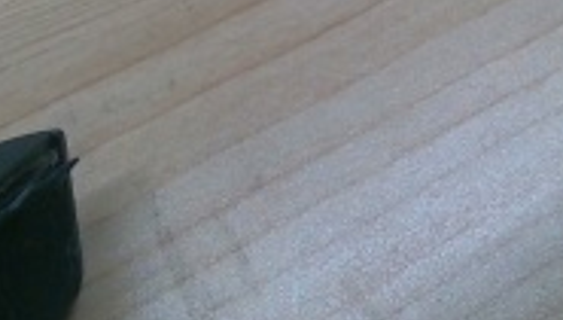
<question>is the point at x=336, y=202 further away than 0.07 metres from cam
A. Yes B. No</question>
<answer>A</answer>
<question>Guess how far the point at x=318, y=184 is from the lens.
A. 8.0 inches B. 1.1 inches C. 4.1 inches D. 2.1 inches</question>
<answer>C</answer>
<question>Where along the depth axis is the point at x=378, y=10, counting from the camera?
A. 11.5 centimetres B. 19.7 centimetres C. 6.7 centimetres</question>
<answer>A</answer>
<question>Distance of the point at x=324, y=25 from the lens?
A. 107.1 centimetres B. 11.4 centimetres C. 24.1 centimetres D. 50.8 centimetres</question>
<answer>B</answer>
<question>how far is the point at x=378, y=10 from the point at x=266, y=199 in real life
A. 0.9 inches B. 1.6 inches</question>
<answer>B</answer>
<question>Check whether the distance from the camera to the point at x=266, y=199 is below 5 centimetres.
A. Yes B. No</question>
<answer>B</answer>
